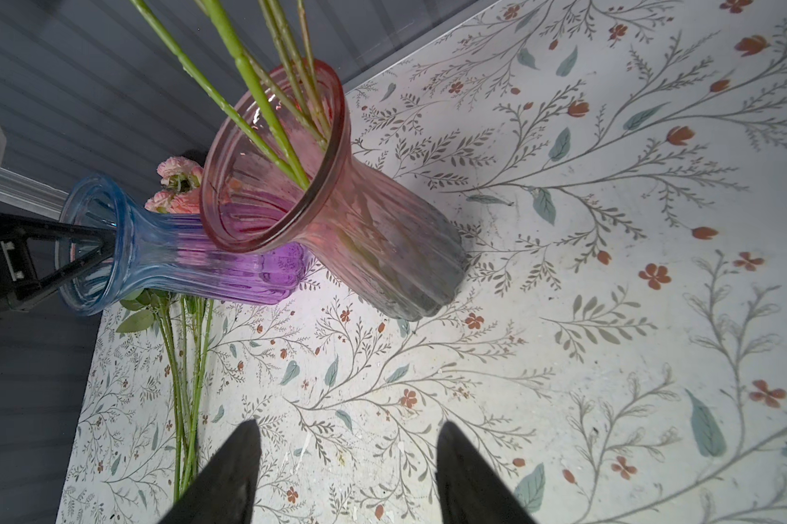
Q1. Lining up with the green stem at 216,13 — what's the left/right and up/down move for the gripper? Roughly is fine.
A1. left by 4 cm / up by 11 cm

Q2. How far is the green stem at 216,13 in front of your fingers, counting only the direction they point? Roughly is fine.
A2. 6 cm

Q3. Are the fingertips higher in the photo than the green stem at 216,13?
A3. no

